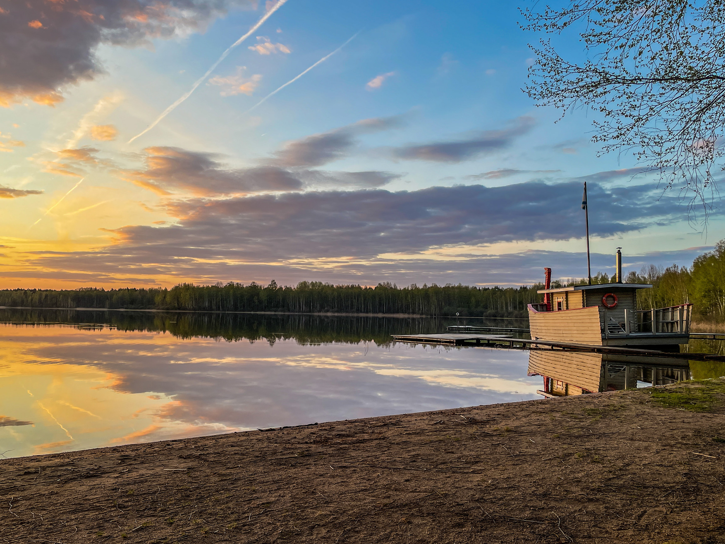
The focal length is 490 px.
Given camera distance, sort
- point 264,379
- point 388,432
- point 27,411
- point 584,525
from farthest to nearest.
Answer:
point 264,379
point 27,411
point 388,432
point 584,525

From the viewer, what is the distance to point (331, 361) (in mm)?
22234

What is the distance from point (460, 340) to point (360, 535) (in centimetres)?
2787

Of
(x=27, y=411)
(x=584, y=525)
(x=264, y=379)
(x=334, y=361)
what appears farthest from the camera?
(x=334, y=361)

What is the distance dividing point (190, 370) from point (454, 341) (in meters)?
17.6

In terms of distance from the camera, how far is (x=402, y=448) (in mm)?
5958

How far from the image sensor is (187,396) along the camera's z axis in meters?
13.0

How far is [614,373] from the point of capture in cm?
1739

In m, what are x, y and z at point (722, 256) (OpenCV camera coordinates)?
(42.72, -1.72, 59.53)

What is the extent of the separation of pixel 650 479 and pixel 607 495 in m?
0.76

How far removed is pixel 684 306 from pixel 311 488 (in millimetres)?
27226

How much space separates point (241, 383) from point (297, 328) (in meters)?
38.9

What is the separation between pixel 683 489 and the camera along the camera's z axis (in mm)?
4407

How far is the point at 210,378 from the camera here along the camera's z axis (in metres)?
16.3

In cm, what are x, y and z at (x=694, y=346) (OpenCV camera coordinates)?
(2002, 455, 3005)

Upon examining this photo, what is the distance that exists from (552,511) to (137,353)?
76.8ft

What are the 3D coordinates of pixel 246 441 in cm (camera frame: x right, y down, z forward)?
(-154, 226, 645)

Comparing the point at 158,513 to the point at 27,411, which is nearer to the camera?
the point at 158,513

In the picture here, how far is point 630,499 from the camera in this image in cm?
415

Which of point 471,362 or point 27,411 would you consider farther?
point 471,362

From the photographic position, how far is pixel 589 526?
3.63 meters

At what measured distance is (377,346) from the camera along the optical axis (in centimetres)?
3177

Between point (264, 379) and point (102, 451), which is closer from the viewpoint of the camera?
point (102, 451)
